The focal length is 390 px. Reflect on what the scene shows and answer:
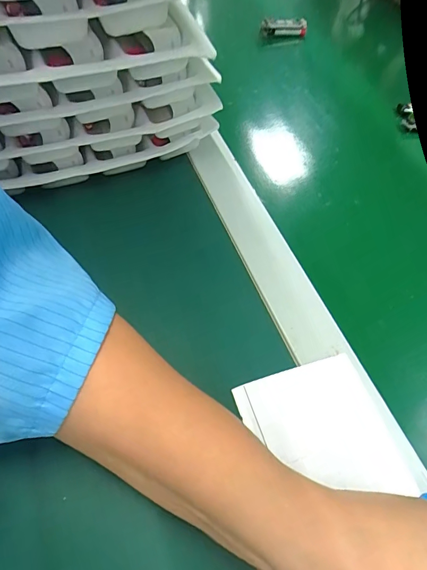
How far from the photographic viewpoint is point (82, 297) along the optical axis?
0.193m

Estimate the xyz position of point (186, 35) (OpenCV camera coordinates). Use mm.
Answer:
(-18, -164, 258)

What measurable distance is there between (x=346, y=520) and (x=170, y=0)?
276 millimetres

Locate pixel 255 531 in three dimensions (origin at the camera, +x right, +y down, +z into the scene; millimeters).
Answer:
(15, 92, 146)

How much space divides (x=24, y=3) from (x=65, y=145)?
0.280 ft

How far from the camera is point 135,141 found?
0.308 m

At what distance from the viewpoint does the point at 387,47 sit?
703mm

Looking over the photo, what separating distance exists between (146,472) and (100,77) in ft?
0.753

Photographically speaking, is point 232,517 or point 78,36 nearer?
point 232,517

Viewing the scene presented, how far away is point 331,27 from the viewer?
0.789 metres

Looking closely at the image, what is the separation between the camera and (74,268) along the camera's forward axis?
213 mm

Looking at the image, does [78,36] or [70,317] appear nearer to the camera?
[70,317]

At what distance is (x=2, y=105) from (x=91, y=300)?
0.496 feet

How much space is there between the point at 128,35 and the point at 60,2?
0.139 feet

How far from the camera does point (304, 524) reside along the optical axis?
0.466 feet

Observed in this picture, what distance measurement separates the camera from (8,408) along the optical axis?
171 mm

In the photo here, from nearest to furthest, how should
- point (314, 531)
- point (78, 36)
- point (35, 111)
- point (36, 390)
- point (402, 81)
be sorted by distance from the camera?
point (314, 531), point (36, 390), point (78, 36), point (35, 111), point (402, 81)

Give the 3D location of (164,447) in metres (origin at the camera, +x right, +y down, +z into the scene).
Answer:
(-0.020, 0.066, 0.159)

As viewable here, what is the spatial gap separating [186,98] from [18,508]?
0.952ft

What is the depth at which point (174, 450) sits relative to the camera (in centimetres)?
15.8

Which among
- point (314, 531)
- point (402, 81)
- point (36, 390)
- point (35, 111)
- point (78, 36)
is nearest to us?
point (314, 531)

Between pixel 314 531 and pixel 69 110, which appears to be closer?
pixel 314 531

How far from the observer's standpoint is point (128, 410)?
0.557ft
